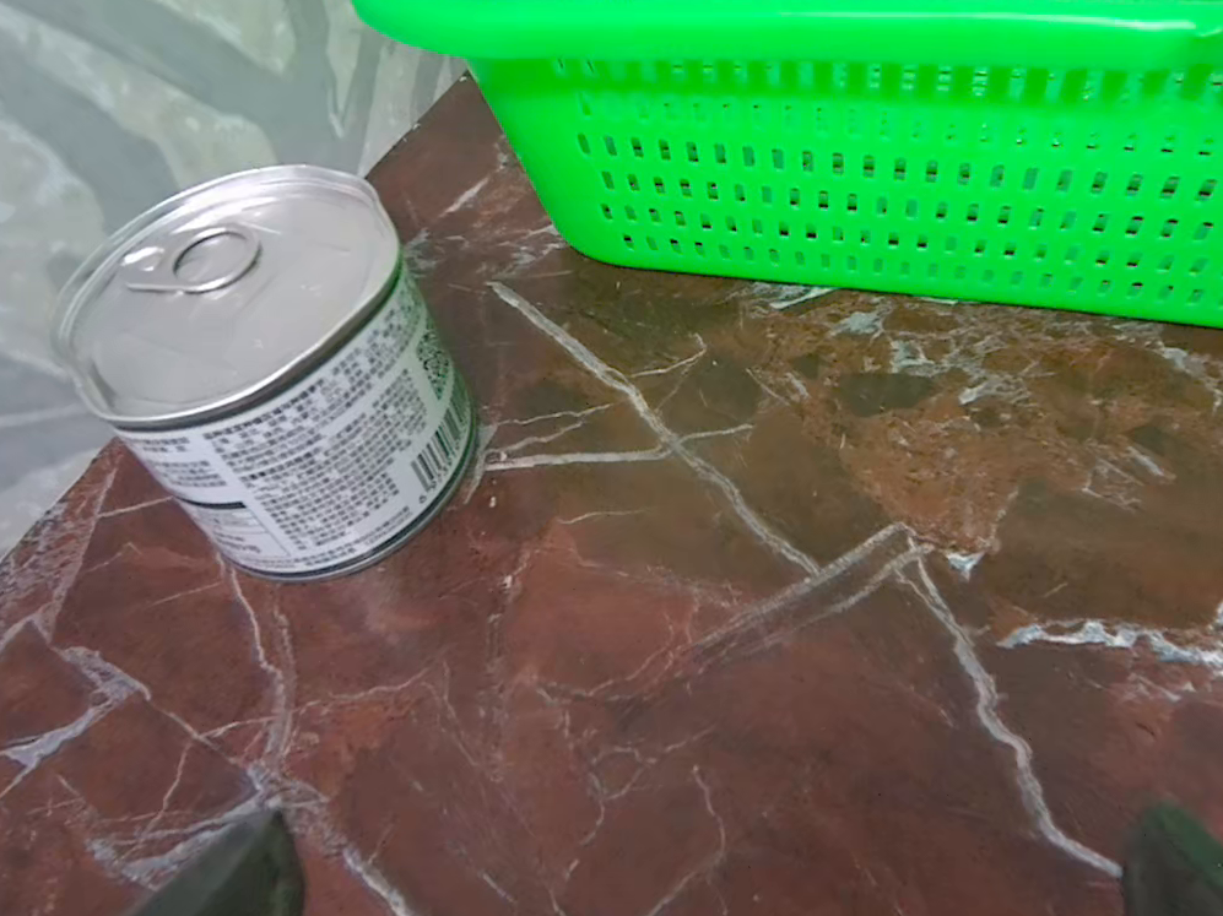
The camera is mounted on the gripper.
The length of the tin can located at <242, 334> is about 97 millimetres.
